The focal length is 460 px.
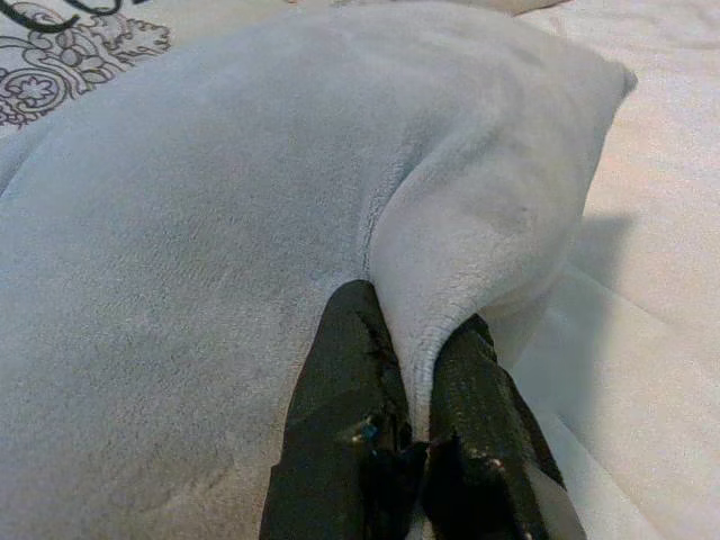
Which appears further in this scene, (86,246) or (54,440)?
(86,246)

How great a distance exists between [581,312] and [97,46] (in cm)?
40.0

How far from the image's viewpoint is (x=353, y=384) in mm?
65

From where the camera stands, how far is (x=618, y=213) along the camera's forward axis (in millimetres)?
363

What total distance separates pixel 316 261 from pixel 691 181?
0.383 m

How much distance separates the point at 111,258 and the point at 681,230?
36.6 cm

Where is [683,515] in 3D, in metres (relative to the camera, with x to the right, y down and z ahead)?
(0.144, 0.108, 0.205)

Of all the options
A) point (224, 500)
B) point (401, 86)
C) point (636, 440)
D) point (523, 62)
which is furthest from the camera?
point (636, 440)

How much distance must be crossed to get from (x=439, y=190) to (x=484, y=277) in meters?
0.029

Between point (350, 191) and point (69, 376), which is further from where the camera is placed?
point (350, 191)

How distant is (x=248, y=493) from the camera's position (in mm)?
73

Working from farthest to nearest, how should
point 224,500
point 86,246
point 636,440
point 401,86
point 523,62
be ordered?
point 636,440
point 523,62
point 401,86
point 86,246
point 224,500

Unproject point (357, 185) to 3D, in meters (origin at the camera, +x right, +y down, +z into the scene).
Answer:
(0.000, -0.020, 0.108)

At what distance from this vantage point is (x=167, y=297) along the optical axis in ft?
0.298

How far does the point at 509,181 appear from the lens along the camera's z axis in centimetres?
10.7

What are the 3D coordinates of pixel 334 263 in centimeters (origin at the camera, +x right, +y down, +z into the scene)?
(-0.5, -0.1, 10.0)

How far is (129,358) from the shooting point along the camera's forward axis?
83mm

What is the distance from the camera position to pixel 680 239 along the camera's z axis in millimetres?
321

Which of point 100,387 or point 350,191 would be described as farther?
point 350,191

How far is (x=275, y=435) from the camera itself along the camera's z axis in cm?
7.8

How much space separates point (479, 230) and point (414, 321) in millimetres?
27

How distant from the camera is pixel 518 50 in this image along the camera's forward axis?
0.172 metres
